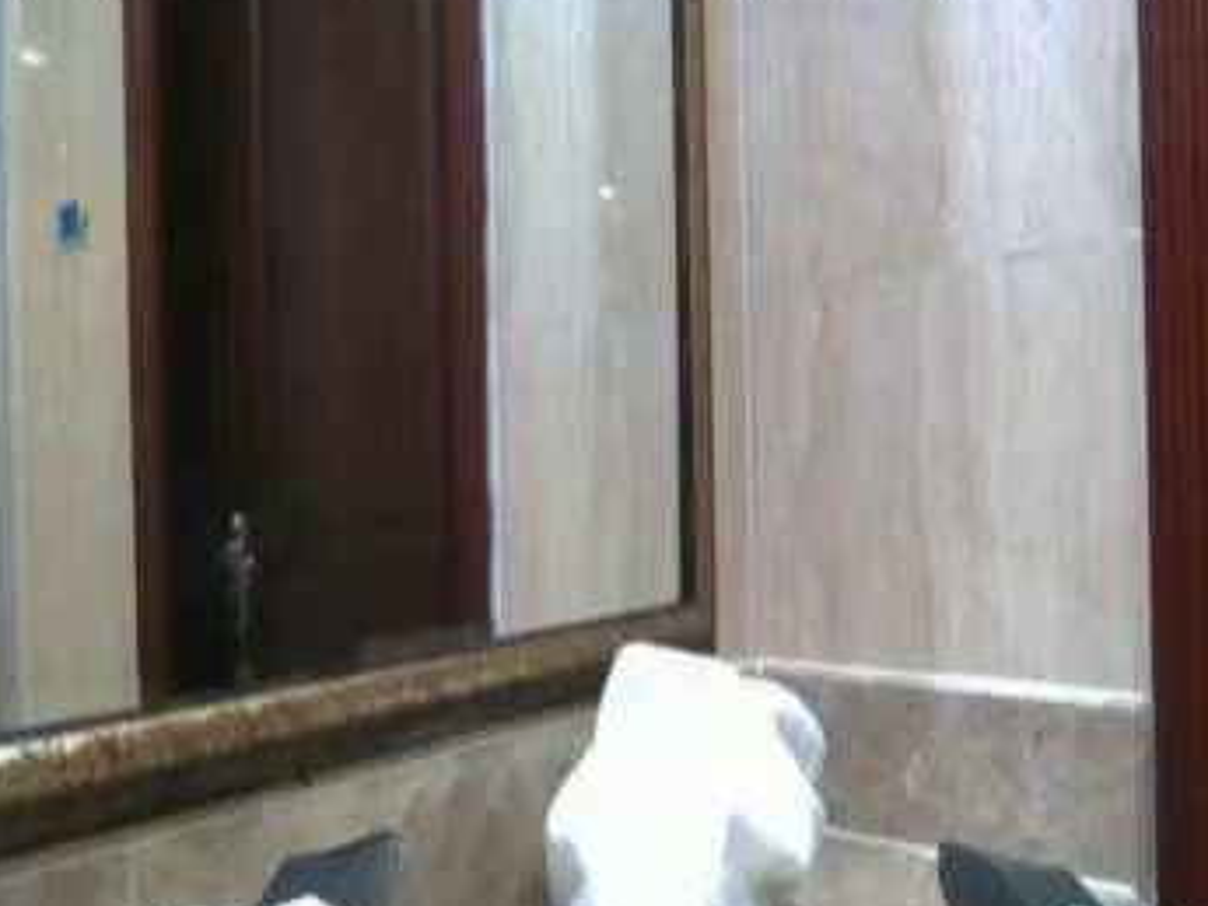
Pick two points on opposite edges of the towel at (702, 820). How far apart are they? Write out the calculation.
Physical size ≈ 19.1 cm
Edges: (549, 815), (822, 824)
Apparent size = √((822 − 549)² + (824 − 815)²) = 273 px
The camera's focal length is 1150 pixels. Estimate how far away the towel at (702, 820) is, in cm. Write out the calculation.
Distance from the camera = focal length × physical size / apparent size = 1150 × 19.1 / 273 = 80.5 cm
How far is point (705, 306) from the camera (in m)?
1.057
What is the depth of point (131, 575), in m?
1.797
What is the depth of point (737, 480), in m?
1.159
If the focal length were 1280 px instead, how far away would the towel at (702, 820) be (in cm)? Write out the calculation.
Distance from the camera = focal length × physical size / apparent size = 1280 × 19.1 / 273 = 89.6 cm
